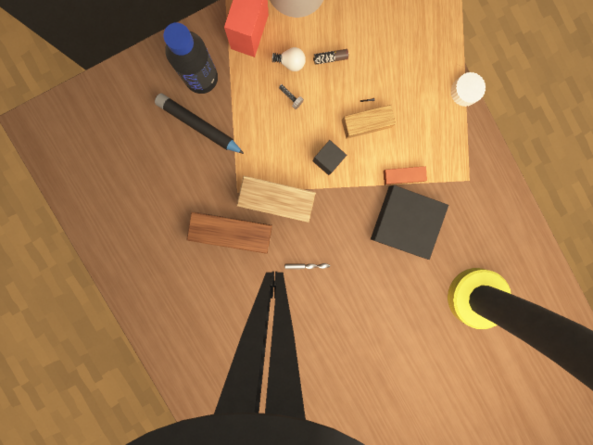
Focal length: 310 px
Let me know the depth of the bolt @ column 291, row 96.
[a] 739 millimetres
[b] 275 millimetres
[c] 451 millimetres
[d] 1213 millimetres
[c] 451 millimetres

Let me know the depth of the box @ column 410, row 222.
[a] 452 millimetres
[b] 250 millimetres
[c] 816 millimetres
[a] 452 millimetres

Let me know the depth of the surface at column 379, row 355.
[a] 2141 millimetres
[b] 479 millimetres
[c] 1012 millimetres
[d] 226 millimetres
[b] 479 millimetres

